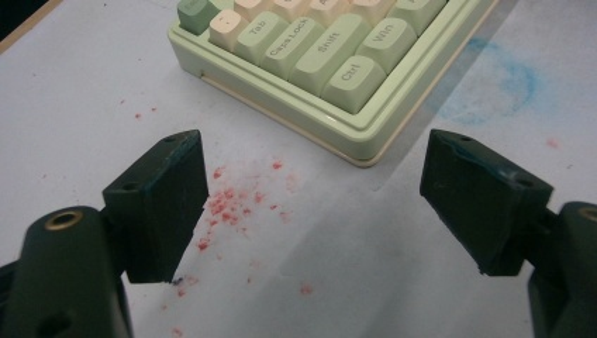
[request] Estimate depth: pixel [542, 148]. Round it. Spell it out.
[reply] Twelve centimetres.
[request] Tell me whether pixel [47, 244] is closer to the camera than pixel [385, 34]. Write 1 for yes and 0 for no.
[reply] 1
[request] Pick the nearer of pixel [356, 257] and pixel [113, 192].
[reply] Pixel [113, 192].
